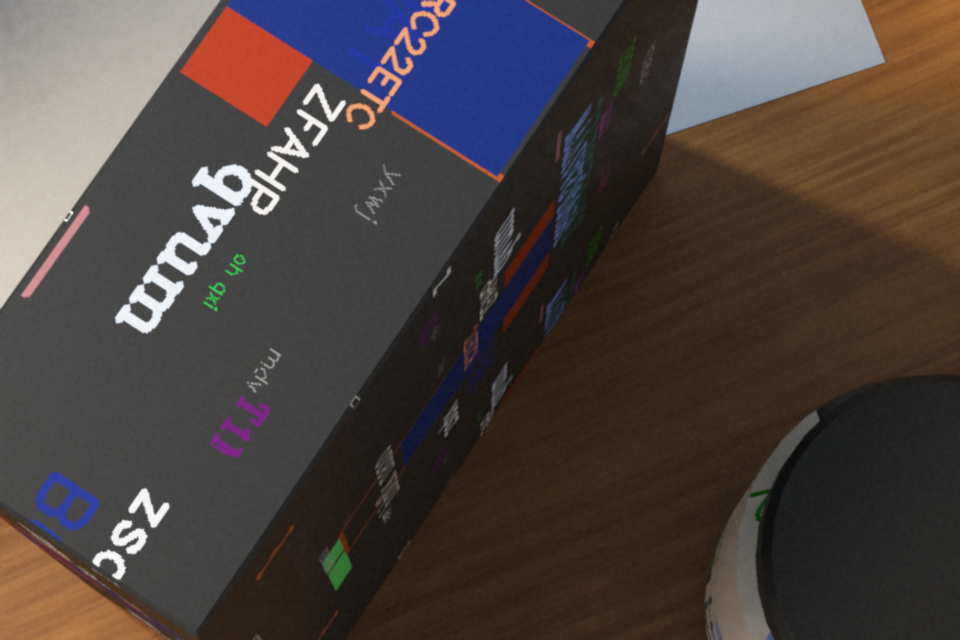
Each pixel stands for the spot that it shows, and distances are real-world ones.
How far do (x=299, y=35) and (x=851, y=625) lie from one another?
173 mm

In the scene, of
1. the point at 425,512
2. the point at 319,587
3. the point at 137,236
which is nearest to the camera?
the point at 137,236

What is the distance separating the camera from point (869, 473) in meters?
0.525

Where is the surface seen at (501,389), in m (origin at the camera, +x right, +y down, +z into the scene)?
(0.005, 0.017, 0.613)

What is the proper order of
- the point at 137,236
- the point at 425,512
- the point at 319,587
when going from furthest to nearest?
the point at 425,512, the point at 319,587, the point at 137,236

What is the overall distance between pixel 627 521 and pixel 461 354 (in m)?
0.134

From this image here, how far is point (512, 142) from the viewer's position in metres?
0.432

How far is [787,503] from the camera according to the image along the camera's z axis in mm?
524

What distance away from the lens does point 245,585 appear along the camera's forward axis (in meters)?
0.428

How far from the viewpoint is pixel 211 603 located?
41.5cm

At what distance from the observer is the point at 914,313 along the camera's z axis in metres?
0.640

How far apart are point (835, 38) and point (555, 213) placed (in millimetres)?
168

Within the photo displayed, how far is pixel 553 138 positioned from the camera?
451mm

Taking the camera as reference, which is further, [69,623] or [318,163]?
[69,623]

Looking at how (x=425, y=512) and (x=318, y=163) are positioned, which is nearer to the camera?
(x=318, y=163)

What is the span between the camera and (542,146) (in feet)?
1.459

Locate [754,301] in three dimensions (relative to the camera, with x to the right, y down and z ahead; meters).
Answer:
(0.068, -0.005, 0.641)

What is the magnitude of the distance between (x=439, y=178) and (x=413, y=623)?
8.51 inches

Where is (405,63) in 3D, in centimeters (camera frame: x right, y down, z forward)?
(-1.3, -4.3, 43.5)

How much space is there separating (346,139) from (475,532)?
21.4cm

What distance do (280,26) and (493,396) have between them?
0.612 ft

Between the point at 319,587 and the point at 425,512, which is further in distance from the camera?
the point at 425,512

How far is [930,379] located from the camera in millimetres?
530
